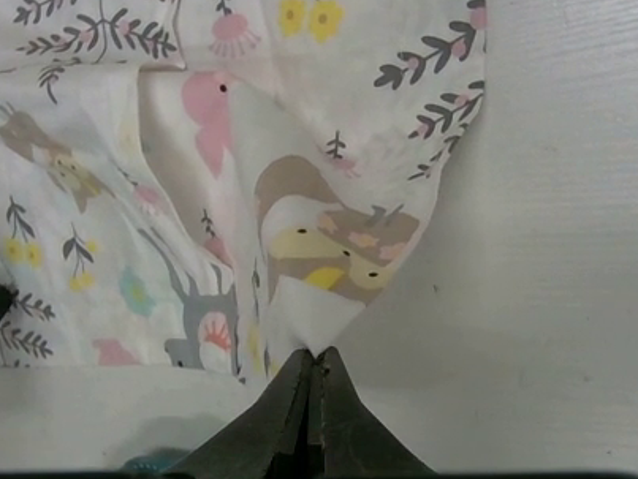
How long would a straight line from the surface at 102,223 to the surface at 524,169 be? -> 20.2 centimeters
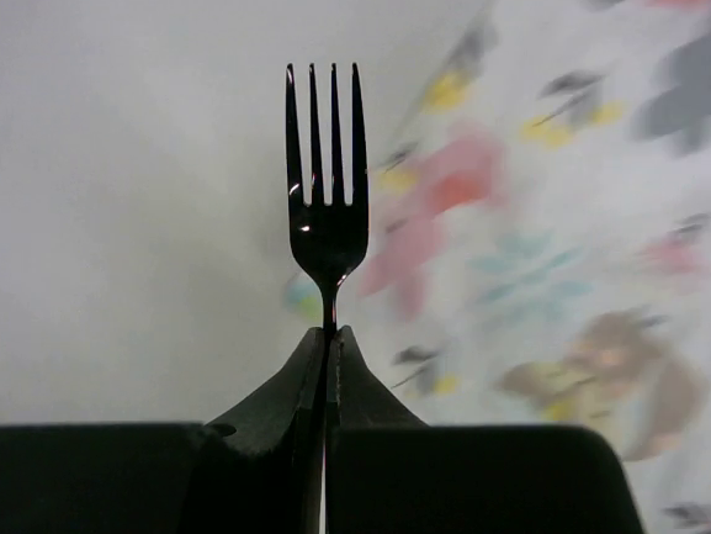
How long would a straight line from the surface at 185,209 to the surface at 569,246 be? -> 15.8 centimeters
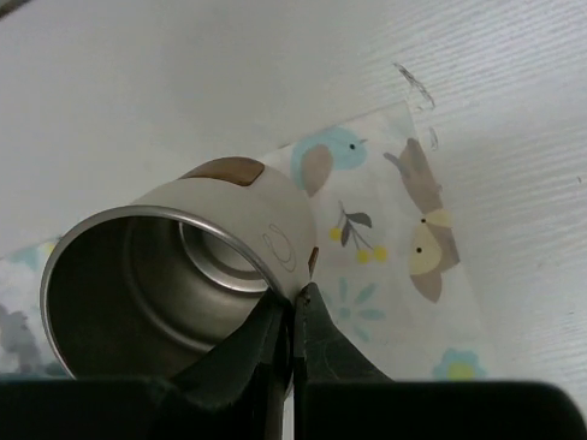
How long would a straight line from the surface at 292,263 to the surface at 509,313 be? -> 13.8 centimeters
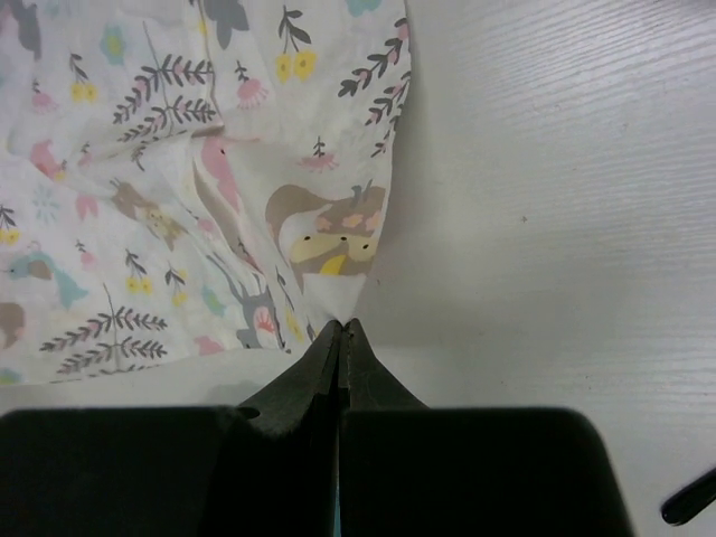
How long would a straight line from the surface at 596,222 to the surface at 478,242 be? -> 5.5 centimeters
